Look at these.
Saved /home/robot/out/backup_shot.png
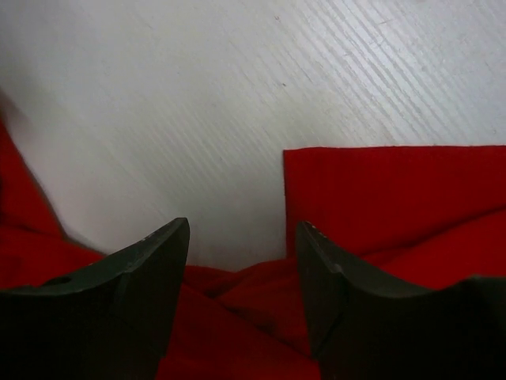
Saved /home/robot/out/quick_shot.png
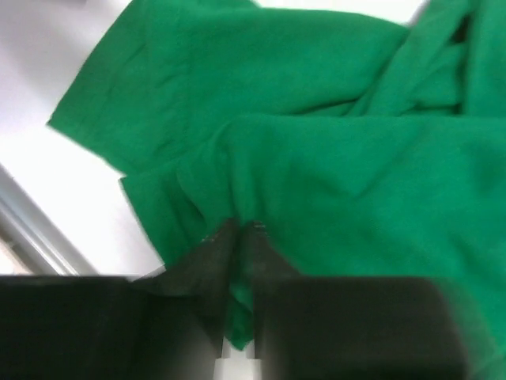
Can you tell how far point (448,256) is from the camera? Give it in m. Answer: 0.140 m or so.
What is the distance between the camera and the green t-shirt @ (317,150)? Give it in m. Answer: Depth: 0.136 m.
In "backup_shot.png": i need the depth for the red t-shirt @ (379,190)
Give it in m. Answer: That's 0.154 m.
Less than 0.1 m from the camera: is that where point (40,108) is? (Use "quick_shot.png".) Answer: No
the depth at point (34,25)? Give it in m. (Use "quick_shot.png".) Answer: Close to 0.173 m.
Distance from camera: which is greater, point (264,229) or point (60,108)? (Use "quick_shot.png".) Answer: Point (60,108) is further away.
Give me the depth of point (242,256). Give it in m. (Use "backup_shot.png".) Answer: The camera is 0.172 m from point (242,256).
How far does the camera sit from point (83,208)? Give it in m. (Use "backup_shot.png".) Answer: Around 0.179 m.
